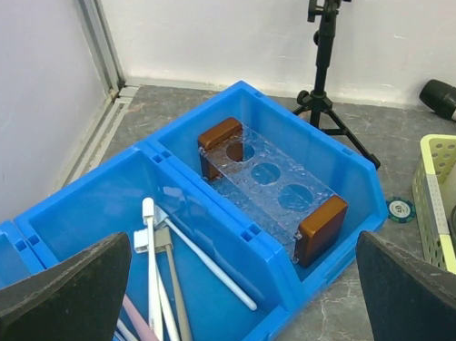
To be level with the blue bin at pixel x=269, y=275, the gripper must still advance 8.6 cm.
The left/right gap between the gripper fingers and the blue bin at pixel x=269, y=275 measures 2.2 cm right.
